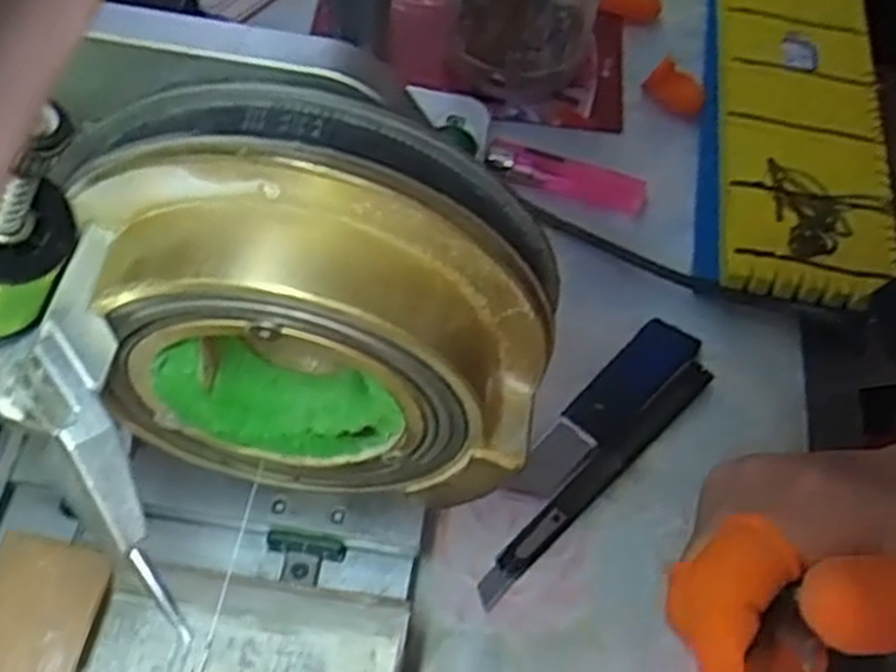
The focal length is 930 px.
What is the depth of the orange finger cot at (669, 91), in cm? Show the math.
Edges: (651, 72), (700, 112)
Real size across the line of sight ≈ 3.3 cm
Apparent size = √((700 - 651)² + (112 - 72)²) = 63 px
Distance = focal length × real size / apparent size = 930 × 3.3 / 63 = 48.7 cm
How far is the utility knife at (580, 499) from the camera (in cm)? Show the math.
Edges: (700, 366), (479, 595)
Real size across the line of sight ≈ 12.6 cm
Apparent size = √((700 - 479)² + (595 - 366)²) = 318 px
Distance = focal length × real size / apparent size = 930 × 12.6 / 318 = 36.8 cm
